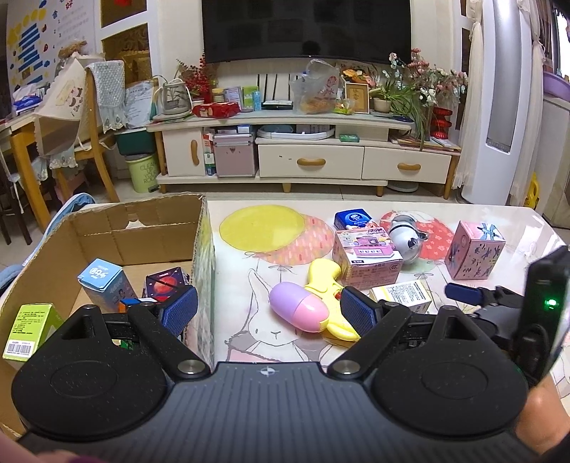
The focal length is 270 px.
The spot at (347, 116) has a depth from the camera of 110 centimeters.
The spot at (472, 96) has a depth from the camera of 91 centimeters.
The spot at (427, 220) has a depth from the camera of 39 centimeters.
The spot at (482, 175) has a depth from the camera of 104 centimeters.
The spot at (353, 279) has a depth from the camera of 27 centimeters.
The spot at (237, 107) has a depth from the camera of 112 centimeters.
